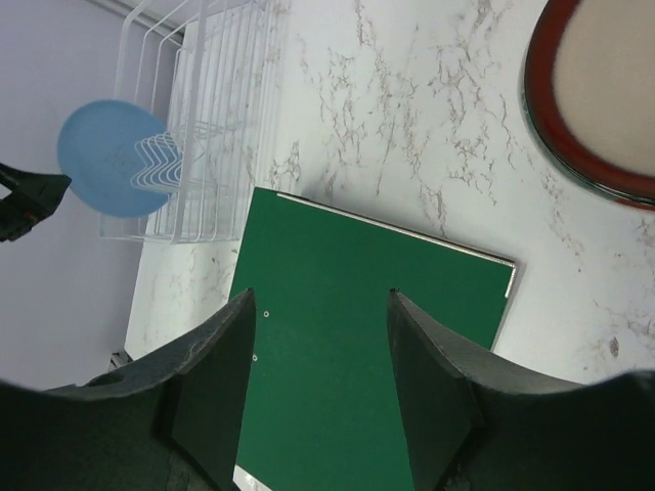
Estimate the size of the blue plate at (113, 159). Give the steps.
Physical span: about 19.3 cm
Opposite edges: (79, 198), (157, 120)
Span in the image = sqrt((157 - 79)^2 + (198 - 120)^2) = 110 px
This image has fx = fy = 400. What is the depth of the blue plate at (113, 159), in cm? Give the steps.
Depth = focal length * physical span / span in the image = 400 * 19.3 / 110 = 70.2 cm
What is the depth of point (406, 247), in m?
0.366
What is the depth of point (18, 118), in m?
0.701
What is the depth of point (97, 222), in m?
0.829
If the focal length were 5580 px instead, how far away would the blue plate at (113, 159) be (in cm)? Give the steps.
Depth = focal length * physical span / span in the image = 5580 * 19.3 / 110 = 979.0 cm
